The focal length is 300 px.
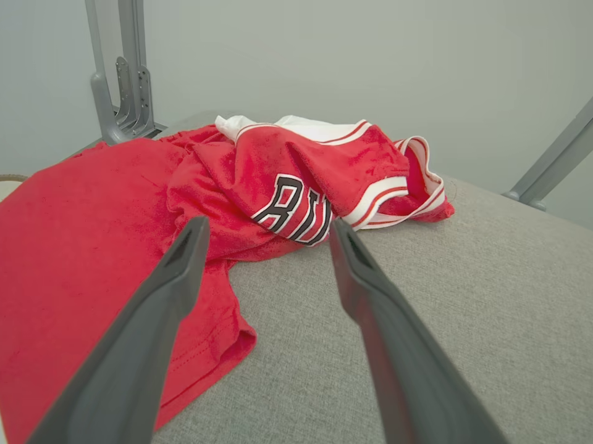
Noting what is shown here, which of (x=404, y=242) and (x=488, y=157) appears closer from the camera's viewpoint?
(x=404, y=242)

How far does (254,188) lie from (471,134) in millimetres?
619

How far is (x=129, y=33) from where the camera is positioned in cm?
65.1

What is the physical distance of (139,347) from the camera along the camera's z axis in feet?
0.20

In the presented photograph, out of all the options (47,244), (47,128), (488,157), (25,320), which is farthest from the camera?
(488,157)

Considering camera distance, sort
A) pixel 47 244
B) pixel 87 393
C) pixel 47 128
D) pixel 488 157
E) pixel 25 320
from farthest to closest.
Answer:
1. pixel 488 157
2. pixel 47 128
3. pixel 47 244
4. pixel 25 320
5. pixel 87 393

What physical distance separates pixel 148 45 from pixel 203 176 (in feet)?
2.27

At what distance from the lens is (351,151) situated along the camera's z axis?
26.7cm

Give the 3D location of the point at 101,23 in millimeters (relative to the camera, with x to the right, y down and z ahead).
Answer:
(-421, -434, 577)

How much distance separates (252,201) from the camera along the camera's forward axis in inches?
8.58

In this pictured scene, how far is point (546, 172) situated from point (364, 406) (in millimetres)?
732

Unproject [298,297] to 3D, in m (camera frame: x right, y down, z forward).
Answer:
(0.000, 0.056, 0.227)

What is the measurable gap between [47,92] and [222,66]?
1.244 ft

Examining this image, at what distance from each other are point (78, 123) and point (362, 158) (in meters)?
0.70

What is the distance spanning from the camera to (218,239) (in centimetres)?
20.4

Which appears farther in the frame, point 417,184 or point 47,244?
point 417,184

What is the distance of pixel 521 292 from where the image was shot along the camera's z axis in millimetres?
287

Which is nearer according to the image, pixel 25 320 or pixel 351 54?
pixel 25 320

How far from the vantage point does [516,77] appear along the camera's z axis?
585mm

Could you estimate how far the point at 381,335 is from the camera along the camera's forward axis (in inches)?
2.71

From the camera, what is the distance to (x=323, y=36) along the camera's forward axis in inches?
23.77

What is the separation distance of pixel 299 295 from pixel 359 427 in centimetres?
8.8

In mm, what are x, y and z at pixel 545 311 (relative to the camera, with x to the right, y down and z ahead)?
(212, 77, 278)
